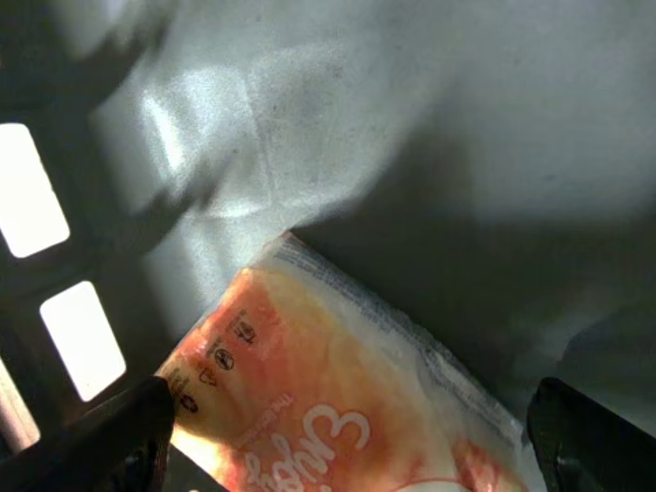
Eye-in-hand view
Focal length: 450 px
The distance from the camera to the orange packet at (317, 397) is 3.4 inches.
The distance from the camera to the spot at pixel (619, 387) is 3.8 inches.
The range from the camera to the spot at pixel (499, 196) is 3.6 inches.
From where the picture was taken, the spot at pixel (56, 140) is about 3.8 inches away.
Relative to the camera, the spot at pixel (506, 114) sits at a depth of 3.3 inches.
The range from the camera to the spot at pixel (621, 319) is 3.6 inches.
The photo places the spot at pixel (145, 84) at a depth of 4.0 inches.
